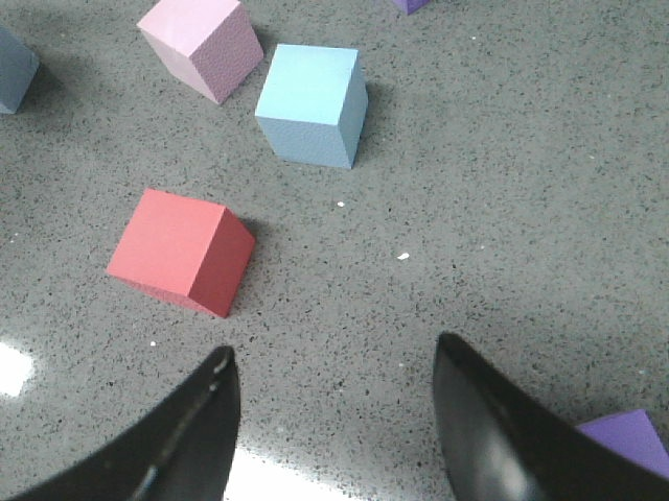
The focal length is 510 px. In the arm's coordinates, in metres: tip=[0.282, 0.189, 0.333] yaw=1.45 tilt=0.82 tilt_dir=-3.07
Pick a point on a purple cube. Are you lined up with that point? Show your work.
Purple cube: at (628, 433)
Going straight down, the gripper lands at: (419, 444)
Offset right in the image ≈ 0.100 m
Offset up in the image ≈ -0.002 m
Image right, in the arm's axes = (cos(yaw), sin(yaw)) = (cos(1.45), sin(1.45)) = (0.121, 0.993)
Image up, in the arm's axes = (-sin(yaw), cos(yaw)) = (-0.993, 0.121)
Move = offset right * image right + offset up * image up = 0.100 * (0.121, 0.993) + (-0.002) * (-0.993, 0.121) = (0.014, 0.099) m
Target = tip + move = (0.282, 0.189) + (0.014, 0.099) = (0.296, 0.288) m
Distance to move = sqrt(0.014^2 + 0.099^2) = 0.100 m
Lined up (within 0.02 m)? 0.100 >= 0.02, so no
